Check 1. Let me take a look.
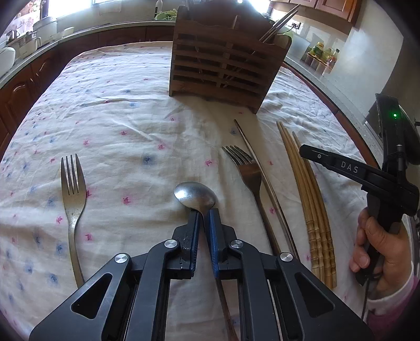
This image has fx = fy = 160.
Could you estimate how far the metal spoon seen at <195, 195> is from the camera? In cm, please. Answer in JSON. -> {"answer_cm": 12.7}
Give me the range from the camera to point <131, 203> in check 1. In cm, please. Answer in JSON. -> {"answer_cm": 12.2}
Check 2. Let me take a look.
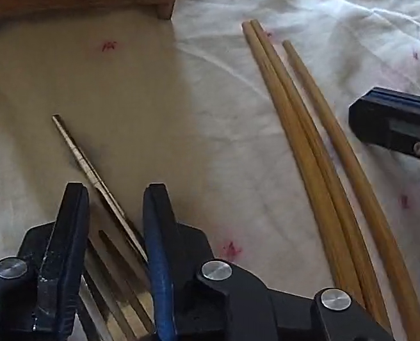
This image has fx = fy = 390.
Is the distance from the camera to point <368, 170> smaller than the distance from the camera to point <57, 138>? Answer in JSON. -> {"answer": false}
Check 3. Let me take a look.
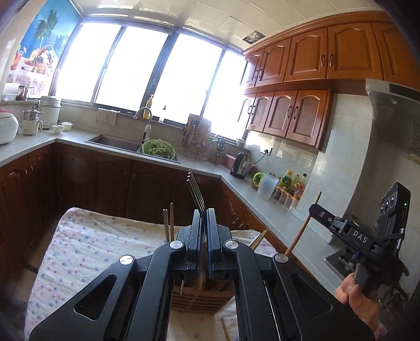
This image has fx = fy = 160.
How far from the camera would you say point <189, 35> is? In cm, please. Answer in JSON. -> {"answer_cm": 146.6}
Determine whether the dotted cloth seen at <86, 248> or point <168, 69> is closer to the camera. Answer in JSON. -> {"answer": "dotted cloth seen at <86, 248>"}
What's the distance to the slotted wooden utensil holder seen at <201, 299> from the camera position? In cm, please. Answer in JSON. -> {"answer_cm": 24.3}
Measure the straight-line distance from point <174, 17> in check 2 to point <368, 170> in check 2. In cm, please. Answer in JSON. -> {"answer_cm": 10.9}
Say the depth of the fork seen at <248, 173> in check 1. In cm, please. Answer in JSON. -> {"answer_cm": 15.0}
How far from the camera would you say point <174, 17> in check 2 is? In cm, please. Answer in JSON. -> {"answer_cm": 16.7}
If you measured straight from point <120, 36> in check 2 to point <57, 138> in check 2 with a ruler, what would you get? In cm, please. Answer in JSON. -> {"answer_cm": 5.4}
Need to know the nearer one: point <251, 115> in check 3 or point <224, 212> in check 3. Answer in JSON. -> {"answer": "point <224, 212> in check 3"}
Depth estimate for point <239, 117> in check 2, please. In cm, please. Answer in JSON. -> {"answer_cm": 15.3}
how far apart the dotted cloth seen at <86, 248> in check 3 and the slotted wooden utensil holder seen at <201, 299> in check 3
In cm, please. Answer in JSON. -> {"answer_cm": 32.5}
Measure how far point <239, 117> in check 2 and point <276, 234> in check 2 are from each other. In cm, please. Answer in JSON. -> {"answer_cm": 4.7}
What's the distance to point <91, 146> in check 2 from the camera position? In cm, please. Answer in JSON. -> {"answer_cm": 13.3}
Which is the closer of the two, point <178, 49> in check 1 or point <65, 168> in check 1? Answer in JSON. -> {"answer": "point <65, 168> in check 1"}
